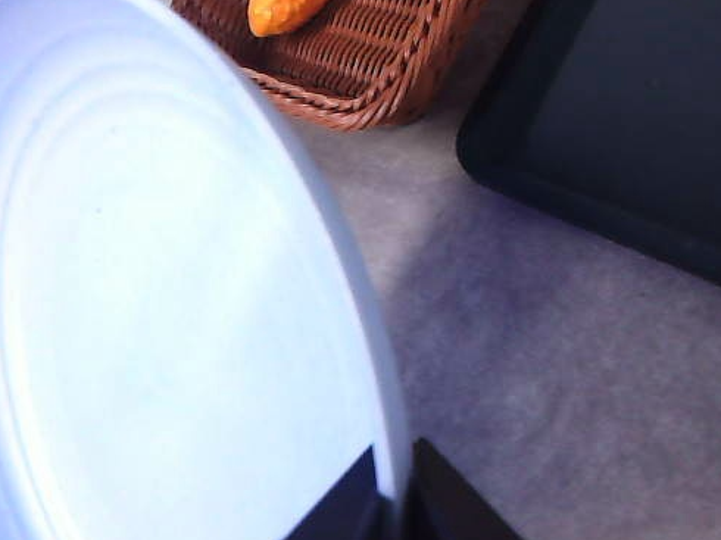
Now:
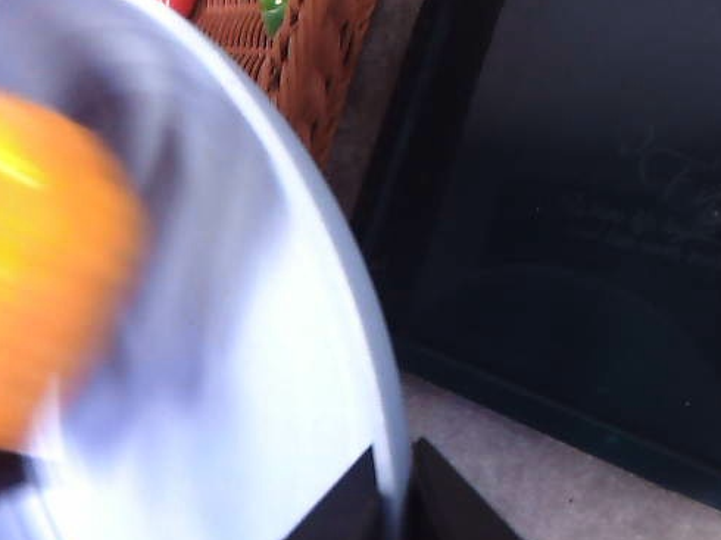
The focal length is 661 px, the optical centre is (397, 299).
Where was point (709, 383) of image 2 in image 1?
out of view
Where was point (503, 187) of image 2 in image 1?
[625, 65]
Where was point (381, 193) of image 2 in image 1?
[516, 61]
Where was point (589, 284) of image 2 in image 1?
[686, 139]
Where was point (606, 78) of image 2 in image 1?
out of view
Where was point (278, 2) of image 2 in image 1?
out of view
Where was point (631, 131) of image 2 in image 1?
out of view
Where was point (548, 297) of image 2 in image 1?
[650, 147]
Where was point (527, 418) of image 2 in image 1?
[619, 232]
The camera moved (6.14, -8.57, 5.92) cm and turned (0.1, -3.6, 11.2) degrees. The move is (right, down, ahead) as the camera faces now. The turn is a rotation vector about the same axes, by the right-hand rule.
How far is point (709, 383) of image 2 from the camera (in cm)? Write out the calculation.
Match in image 1: out of view, so can't triangulate
Depth by eye ≈ 18.6 cm
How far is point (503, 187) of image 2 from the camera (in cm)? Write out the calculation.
Match in image 1: (625, 65)
Lens distortion: small
Corrected for the turn = (625, 65) rotated by (-0.1, 3.6, -11.2) degrees = (621, 16)
Shift in y = 16 − 187 = -171 px
Pixels from centre = 16 − 299 = -283 px
Depth = (focal length × move down − pixels from centre × move ahead) / shift = (661 × (-8.57) − (-283) × 5.92) / (-171) = (-5664.77 − (-1675.36)) / (-171) = -3989.41 / (-171) = 23.3 cm
